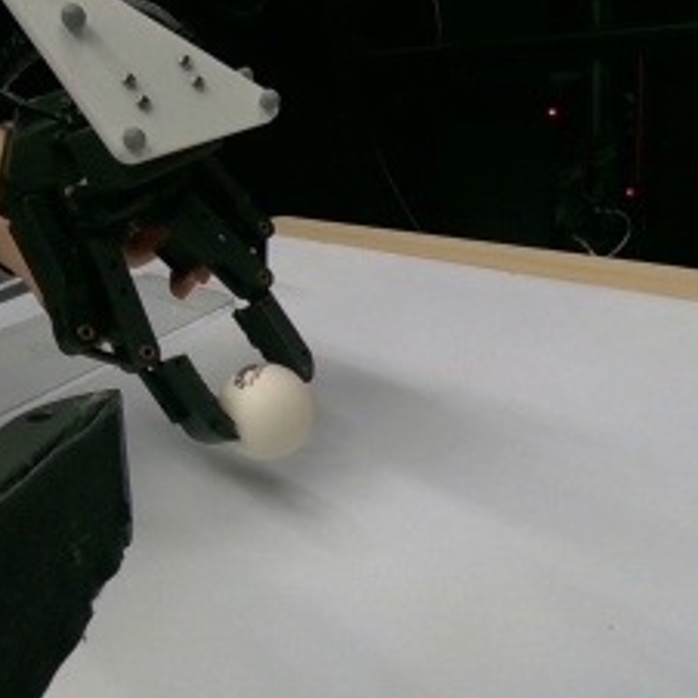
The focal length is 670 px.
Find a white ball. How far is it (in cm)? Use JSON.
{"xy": [264, 396], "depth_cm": 26.4}
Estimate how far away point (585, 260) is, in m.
0.540
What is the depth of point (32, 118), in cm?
22.9
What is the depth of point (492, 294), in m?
0.461
